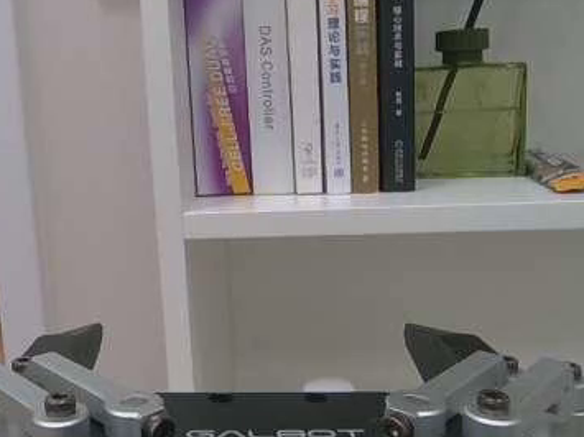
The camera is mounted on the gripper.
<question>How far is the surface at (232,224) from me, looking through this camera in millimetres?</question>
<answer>427 mm</answer>
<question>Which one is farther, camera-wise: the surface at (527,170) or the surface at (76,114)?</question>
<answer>the surface at (76,114)</answer>
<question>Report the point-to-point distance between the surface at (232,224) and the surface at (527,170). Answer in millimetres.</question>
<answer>252 mm</answer>
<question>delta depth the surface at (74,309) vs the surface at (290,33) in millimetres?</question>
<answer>248 mm</answer>
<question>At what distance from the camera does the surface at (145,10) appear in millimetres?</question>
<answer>399 mm</answer>
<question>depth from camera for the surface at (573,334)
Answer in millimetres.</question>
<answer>695 mm</answer>
